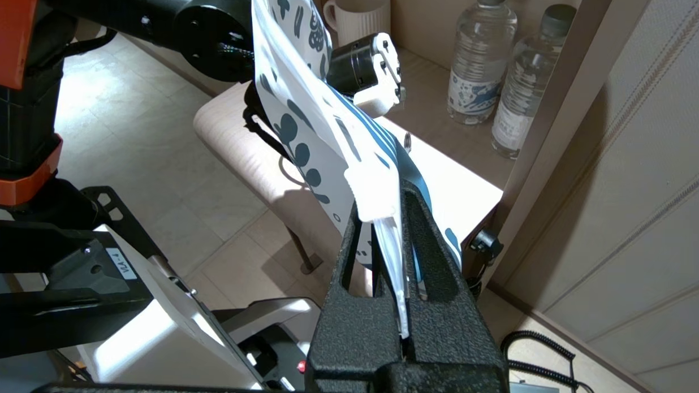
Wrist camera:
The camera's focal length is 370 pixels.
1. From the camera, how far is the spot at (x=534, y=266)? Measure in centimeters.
88.5cm
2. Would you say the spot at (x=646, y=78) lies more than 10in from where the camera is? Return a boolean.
true
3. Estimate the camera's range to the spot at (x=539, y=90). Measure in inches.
15.3in
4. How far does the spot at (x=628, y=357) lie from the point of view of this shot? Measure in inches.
34.6in
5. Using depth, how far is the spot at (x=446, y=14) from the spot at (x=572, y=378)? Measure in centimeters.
97.5cm
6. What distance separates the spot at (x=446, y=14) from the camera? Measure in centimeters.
57.8cm
